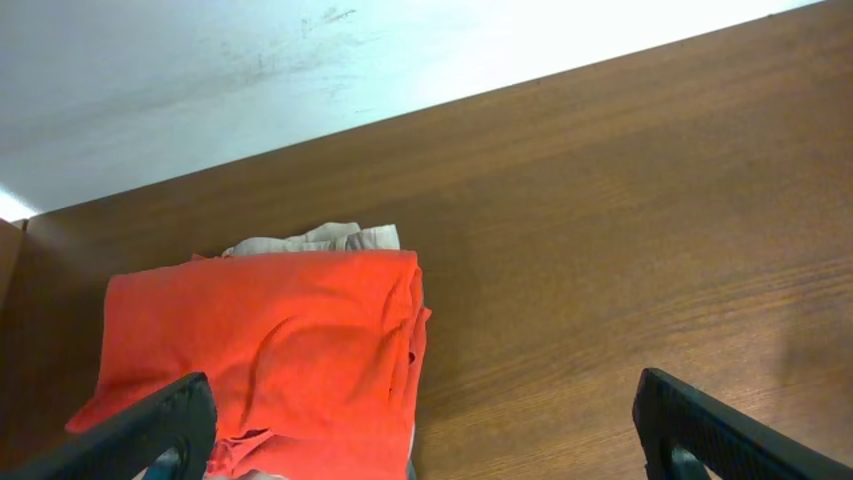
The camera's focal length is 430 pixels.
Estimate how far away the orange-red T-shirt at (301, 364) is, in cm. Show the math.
Actual span ≈ 24.3 cm
Edge pixels: (100, 364), (421, 364)
Apparent span = 421 − 100 = 321 px
Distance = focal length × actual span / apparent span = 430 × 24.3 / 321 = 32.6 cm
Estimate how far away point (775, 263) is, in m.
0.468
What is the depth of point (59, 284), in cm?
56.4
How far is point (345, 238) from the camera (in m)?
0.442
